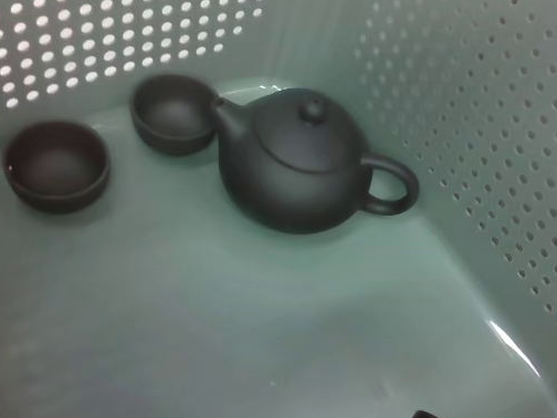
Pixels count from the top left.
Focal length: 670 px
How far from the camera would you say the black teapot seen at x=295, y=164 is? About 32.7 centimeters from the camera.
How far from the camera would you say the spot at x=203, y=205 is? About 35.3 centimeters from the camera.
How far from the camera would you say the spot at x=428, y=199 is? About 37.8 centimeters from the camera.
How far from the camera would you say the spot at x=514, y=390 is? About 33.1 centimeters from the camera.
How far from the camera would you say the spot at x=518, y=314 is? About 35.3 centimeters from the camera.
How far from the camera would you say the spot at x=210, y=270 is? About 33.4 centimeters from the camera.
